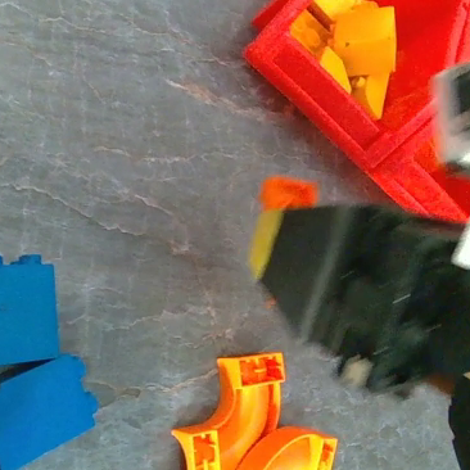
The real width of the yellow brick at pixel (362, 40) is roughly 4.3cm.
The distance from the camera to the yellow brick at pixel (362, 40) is 34.5cm.
